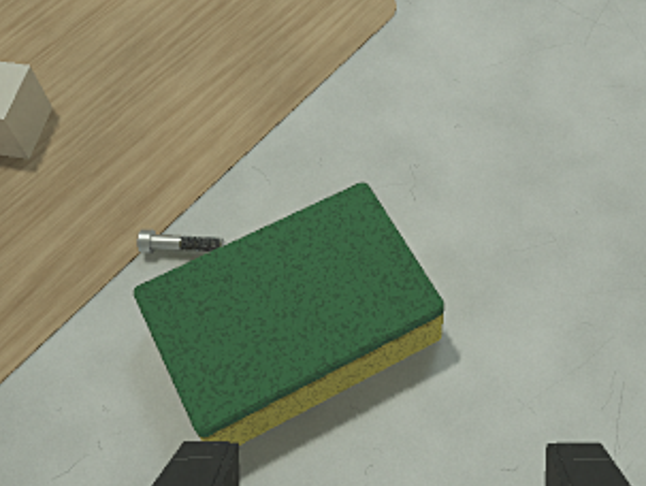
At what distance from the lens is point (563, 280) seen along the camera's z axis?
0.345 meters

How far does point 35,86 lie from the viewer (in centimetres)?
38.6

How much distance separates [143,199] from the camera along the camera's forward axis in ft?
1.236

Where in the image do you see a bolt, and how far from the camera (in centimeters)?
(175, 241), 35.7 centimeters

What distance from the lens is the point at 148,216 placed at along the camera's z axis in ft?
1.222

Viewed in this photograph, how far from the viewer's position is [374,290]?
1.040ft

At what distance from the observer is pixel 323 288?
319 millimetres

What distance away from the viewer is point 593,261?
34.8 centimetres

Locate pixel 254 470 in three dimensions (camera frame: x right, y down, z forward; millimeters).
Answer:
(-23, 79, 320)

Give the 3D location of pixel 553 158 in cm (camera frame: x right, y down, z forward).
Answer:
(9.7, -3.5, 37.3)

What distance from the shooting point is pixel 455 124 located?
1.263 ft

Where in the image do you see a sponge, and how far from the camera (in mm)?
[291, 316], 315 mm
